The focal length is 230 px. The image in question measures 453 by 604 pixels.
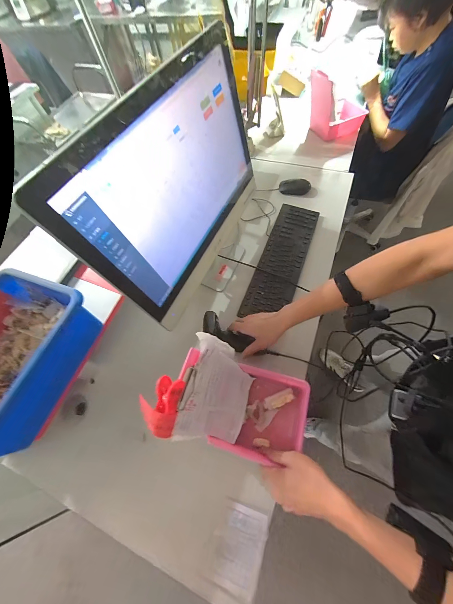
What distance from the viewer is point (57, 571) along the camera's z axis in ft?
3.861

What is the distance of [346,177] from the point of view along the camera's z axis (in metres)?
0.850

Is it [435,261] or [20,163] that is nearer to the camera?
[435,261]

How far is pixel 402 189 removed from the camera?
1.193 meters

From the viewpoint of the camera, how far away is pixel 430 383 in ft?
1.240

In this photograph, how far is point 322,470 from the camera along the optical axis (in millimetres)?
353

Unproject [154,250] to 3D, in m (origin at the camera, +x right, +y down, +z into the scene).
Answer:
(-0.140, -0.101, 0.444)

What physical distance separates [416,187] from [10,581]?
111.80 inches

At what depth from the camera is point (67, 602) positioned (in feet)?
3.610

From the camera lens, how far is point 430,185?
1150mm

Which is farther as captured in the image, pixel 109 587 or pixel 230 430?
pixel 109 587

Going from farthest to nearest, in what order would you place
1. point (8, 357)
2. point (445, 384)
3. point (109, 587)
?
1. point (109, 587)
2. point (8, 357)
3. point (445, 384)

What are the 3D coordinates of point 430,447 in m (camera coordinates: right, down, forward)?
(0.306, 0.218, 0.342)

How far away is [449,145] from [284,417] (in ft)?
4.706

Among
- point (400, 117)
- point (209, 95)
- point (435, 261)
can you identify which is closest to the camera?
point (435, 261)

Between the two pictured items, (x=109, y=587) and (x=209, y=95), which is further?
(x=109, y=587)

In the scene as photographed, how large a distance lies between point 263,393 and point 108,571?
61.42 inches

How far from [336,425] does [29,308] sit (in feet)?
3.796

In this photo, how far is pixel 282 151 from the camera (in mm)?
940

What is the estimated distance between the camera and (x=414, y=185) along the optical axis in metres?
1.162

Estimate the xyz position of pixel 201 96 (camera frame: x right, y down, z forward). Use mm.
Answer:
(-51, -412, 457)

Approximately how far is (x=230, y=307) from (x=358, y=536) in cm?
51.2

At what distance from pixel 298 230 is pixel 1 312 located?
30.63 inches
